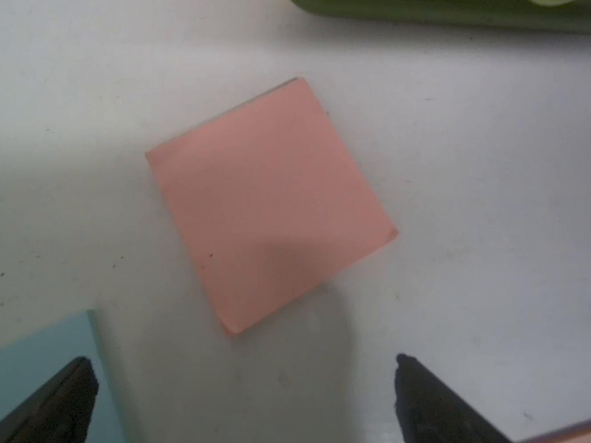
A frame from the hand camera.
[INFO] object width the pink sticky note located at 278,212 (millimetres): 78
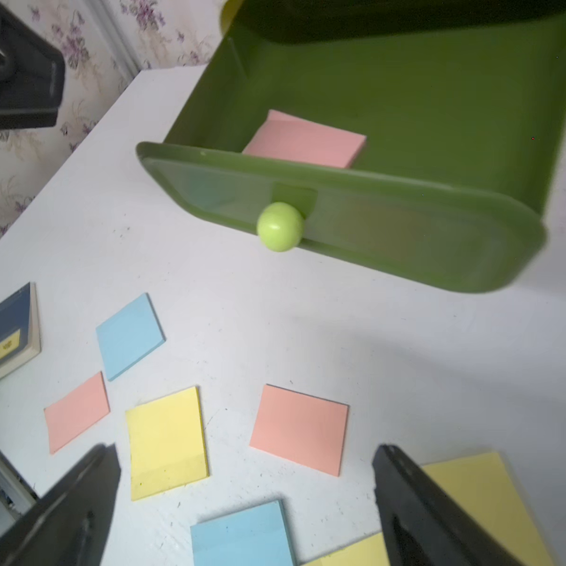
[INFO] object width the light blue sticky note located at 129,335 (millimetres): 79
